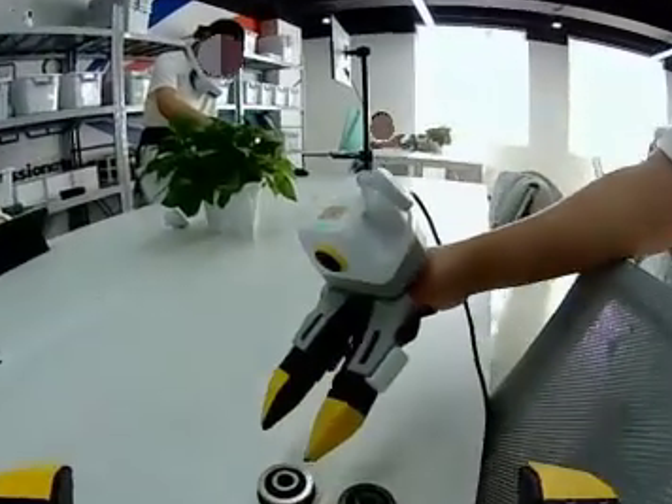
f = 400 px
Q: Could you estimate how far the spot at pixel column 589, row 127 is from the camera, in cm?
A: 481 cm.
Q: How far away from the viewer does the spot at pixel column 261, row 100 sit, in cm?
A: 421 cm.
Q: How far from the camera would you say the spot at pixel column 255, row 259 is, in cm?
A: 78 cm.
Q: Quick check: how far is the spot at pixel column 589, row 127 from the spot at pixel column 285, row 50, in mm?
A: 4356 mm.
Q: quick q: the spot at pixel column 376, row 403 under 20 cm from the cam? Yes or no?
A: No.
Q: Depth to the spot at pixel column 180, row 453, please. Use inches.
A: 12 in.
